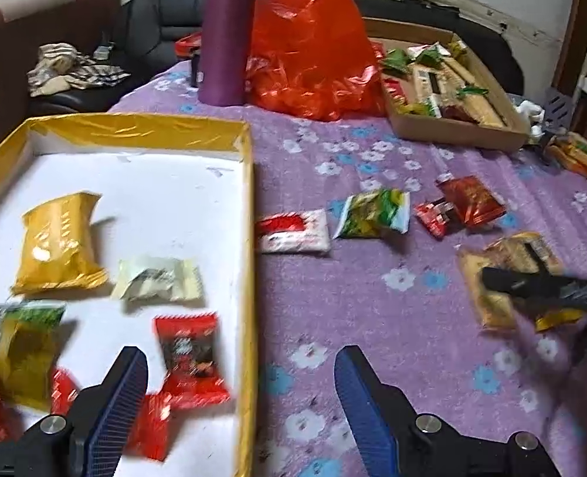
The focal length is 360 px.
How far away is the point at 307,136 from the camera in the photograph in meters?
0.393

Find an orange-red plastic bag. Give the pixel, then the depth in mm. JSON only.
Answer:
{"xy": [305, 44], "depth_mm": 404}

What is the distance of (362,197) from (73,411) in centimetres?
24.7

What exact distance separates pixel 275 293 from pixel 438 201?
0.180m

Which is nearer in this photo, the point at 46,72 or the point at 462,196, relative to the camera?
the point at 462,196

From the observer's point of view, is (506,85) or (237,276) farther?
(506,85)

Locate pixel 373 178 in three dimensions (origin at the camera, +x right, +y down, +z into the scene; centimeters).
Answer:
(8.2, -6.0, 35.6)

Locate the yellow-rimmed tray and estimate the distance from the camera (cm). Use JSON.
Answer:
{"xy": [247, 284], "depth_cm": 18.8}

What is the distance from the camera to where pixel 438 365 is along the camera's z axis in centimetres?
21.1

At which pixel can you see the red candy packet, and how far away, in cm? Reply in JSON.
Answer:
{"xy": [191, 360], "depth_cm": 17.1}

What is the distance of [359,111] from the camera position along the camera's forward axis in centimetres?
45.5

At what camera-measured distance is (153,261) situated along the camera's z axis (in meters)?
0.207

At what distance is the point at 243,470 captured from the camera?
0.117m

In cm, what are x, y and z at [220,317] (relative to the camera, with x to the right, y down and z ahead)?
(-4.3, 4.8, 21.0)

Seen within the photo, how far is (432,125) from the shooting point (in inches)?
15.95

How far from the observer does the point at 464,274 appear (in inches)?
10.85

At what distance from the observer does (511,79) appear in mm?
1356

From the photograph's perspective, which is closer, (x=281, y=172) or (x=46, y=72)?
(x=281, y=172)

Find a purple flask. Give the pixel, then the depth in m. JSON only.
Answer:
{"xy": [226, 23], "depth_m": 0.374}

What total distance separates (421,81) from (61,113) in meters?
1.156

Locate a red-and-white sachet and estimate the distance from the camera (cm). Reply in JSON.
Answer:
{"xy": [297, 231], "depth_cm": 26.3}

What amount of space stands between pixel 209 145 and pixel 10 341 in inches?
9.61

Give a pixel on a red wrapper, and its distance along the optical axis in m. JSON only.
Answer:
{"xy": [150, 425], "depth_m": 0.145}
